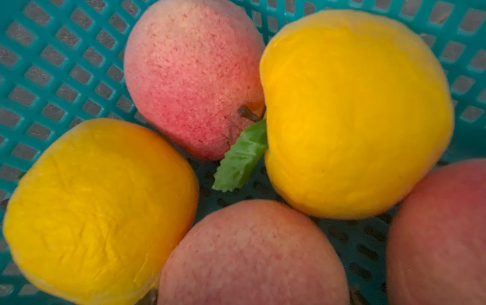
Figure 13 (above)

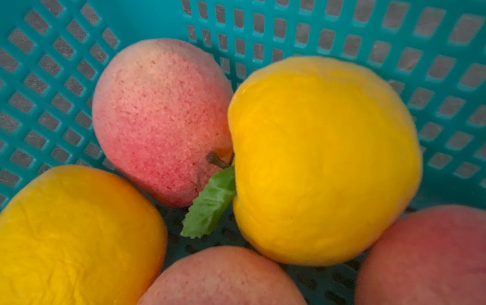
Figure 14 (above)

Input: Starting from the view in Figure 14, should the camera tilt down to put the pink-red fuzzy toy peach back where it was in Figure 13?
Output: yes
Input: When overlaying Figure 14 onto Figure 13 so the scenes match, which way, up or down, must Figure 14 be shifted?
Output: up
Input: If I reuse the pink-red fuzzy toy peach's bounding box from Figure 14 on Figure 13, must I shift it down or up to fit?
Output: up
